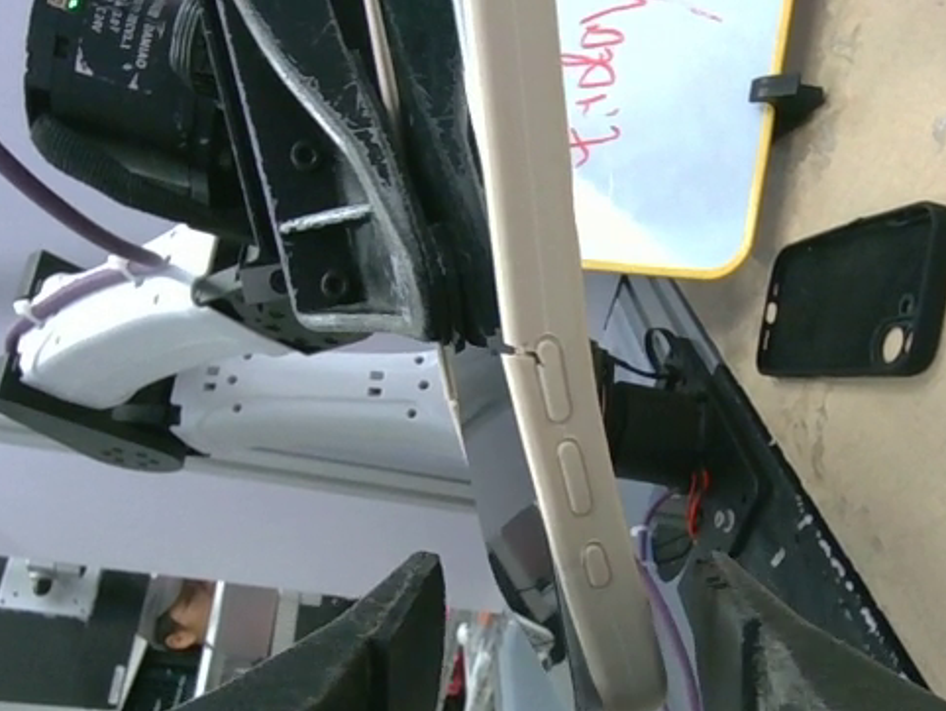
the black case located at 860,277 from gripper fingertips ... 0.32 metres
